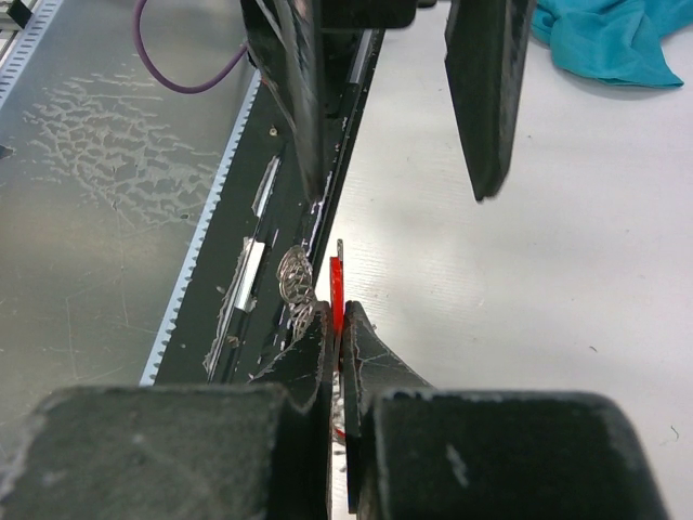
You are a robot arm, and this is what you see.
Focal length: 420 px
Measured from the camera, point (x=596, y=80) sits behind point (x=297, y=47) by 33.6 cm.
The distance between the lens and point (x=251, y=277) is 41.3 cm.
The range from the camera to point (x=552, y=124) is 42.4 cm.
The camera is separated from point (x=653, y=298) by 35.5 cm.
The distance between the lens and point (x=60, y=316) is 42.8 cm.
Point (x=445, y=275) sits 38.8 cm from the camera.
